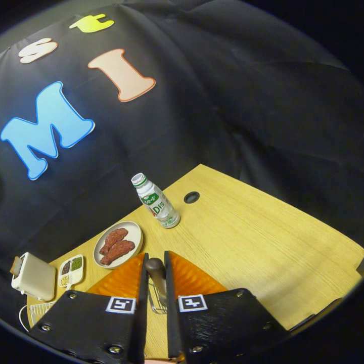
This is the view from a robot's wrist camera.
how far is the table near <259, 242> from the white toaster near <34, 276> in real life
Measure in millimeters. 725 millimetres
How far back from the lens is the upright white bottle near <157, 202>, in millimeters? 397 millimetres
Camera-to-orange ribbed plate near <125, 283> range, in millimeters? 82 millimetres
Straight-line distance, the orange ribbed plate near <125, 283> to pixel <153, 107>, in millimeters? 616 millimetres
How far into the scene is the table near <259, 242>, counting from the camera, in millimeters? 294 millimetres
